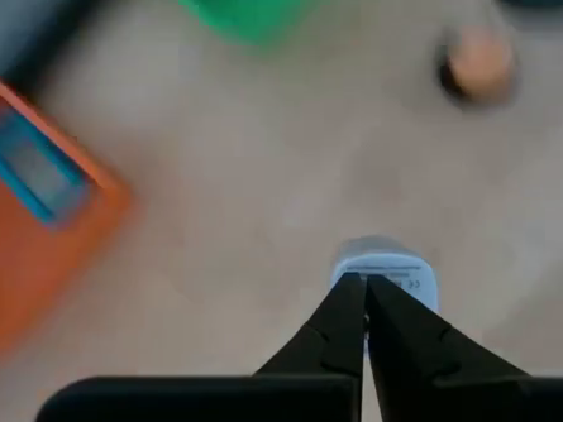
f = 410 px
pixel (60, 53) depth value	271 millimetres
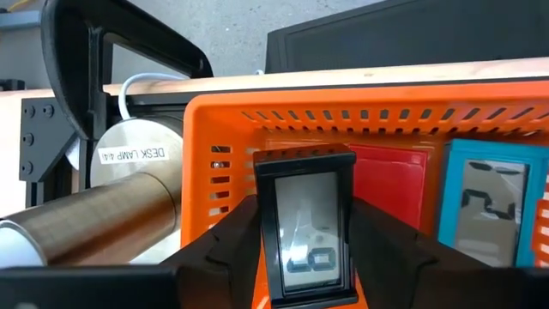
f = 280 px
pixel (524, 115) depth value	89 millimetres
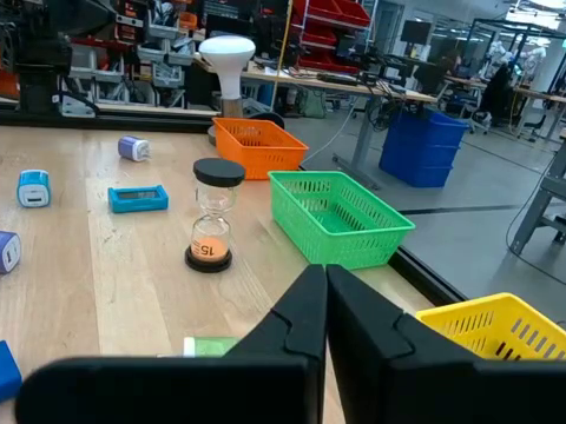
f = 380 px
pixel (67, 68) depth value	626 millimetres
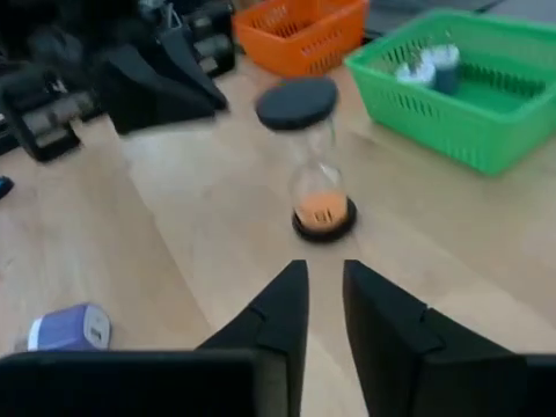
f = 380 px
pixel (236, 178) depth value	343 millimetres
